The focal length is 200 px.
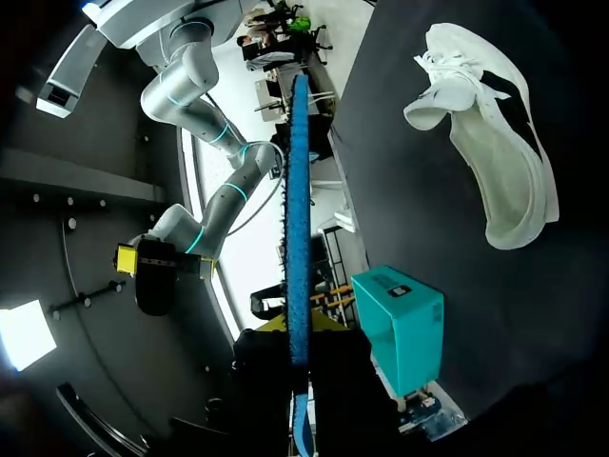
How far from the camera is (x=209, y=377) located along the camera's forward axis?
271.8 centimetres

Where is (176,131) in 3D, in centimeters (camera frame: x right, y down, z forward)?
(-221.2, -177.6, 267.7)

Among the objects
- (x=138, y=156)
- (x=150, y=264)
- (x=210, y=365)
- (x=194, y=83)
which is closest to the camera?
(x=150, y=264)

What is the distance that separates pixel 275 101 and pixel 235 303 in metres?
3.533

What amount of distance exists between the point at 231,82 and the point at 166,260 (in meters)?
4.232

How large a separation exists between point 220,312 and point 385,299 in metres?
2.993

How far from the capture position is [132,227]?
214.3 cm

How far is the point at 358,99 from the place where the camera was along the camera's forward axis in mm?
506

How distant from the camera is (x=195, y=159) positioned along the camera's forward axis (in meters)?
3.004

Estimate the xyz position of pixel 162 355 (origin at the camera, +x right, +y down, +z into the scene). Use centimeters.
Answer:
(-196.0, 170.1, 189.4)

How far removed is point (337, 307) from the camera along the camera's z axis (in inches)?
112.60

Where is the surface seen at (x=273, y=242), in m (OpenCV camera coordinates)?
(-0.469, 0.141, 3.187)

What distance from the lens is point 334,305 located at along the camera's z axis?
278.2 cm

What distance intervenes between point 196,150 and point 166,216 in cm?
342.5

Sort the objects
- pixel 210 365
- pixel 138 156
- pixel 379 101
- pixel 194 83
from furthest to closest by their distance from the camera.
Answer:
1. pixel 210 365
2. pixel 138 156
3. pixel 379 101
4. pixel 194 83

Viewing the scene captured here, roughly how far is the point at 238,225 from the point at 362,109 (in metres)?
2.909

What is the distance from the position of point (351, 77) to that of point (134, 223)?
3170 millimetres

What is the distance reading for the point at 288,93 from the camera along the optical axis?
2.974m

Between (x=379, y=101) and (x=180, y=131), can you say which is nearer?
(x=379, y=101)

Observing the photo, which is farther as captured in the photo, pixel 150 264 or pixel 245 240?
pixel 245 240

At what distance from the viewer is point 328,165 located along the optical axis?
10.070 ft

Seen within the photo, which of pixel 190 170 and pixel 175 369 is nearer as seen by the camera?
pixel 175 369

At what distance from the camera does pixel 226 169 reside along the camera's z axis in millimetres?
3084
